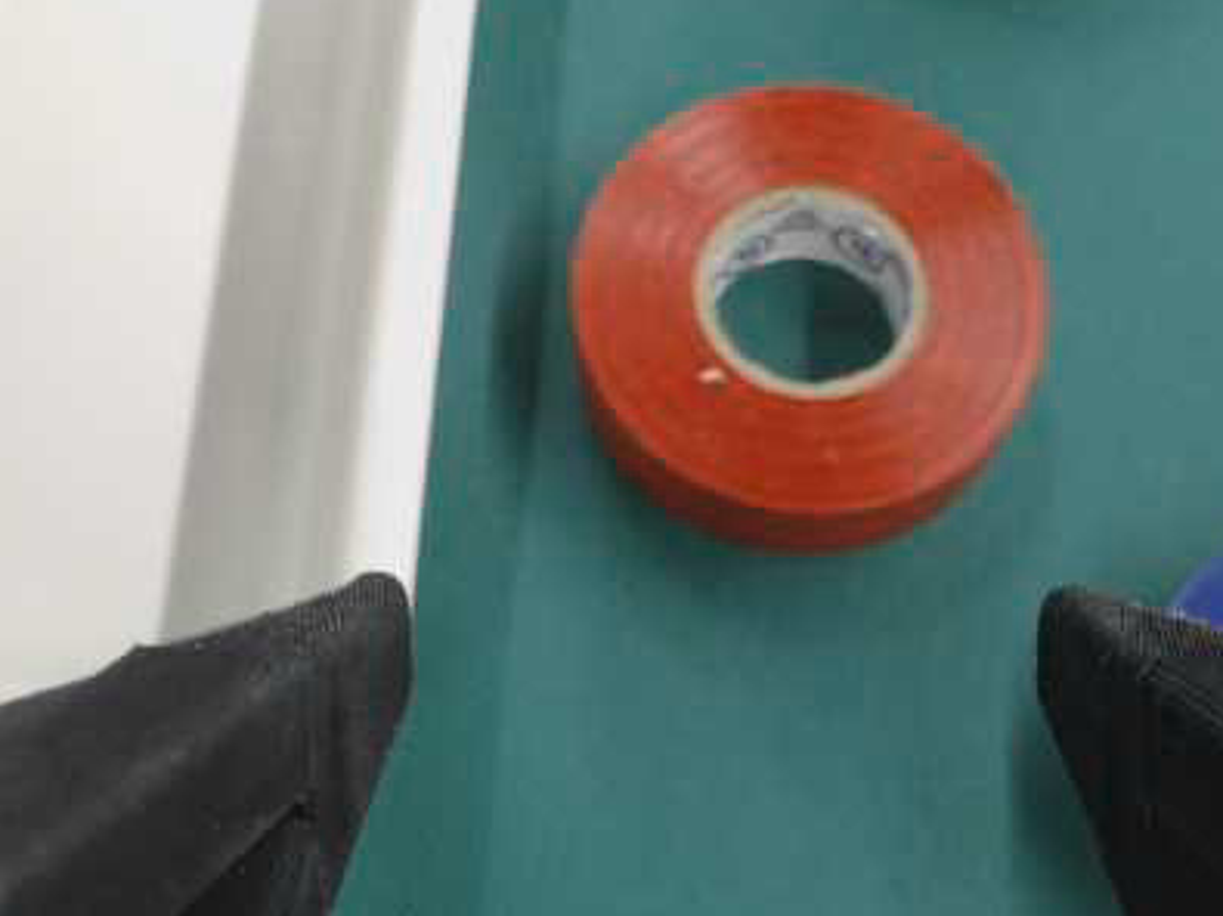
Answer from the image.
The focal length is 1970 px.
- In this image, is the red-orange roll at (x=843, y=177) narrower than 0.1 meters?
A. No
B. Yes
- B.
